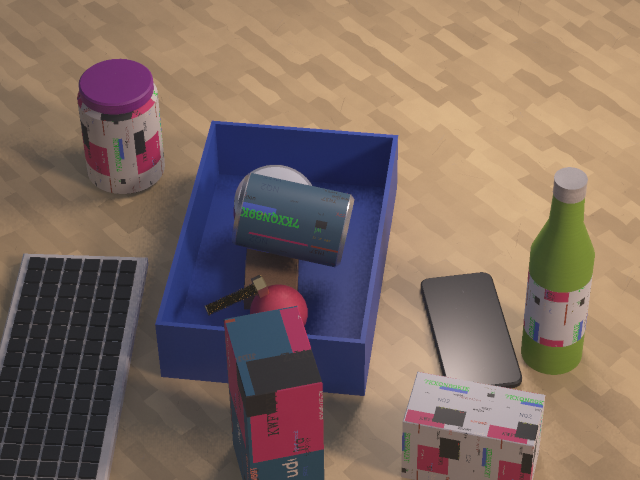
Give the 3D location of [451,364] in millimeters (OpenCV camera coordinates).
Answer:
(128, 121, 1738)

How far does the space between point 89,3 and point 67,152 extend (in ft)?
0.904

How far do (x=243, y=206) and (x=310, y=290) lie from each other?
13.8 cm

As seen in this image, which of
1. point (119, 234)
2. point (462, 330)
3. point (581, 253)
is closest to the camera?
point (581, 253)

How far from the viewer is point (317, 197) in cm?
174.2

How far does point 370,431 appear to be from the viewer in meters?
1.689

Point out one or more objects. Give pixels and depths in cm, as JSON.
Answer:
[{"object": "bolt", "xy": [236, 297], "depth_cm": 172.8}, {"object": "jar", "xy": [121, 126], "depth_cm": 185.8}]

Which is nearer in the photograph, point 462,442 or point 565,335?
point 462,442

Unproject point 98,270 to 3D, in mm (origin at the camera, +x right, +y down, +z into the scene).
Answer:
(-227, 31, 1828)

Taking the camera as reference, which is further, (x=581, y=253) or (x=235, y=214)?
(x=235, y=214)

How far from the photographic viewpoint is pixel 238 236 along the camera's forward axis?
5.721ft

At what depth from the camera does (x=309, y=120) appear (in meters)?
2.016

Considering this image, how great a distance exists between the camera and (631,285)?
1.823 m

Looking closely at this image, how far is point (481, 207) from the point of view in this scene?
1909mm

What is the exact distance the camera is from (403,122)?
2011 millimetres

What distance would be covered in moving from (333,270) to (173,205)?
0.658 ft

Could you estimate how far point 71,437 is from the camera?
1.667 meters

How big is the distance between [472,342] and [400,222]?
0.632 ft
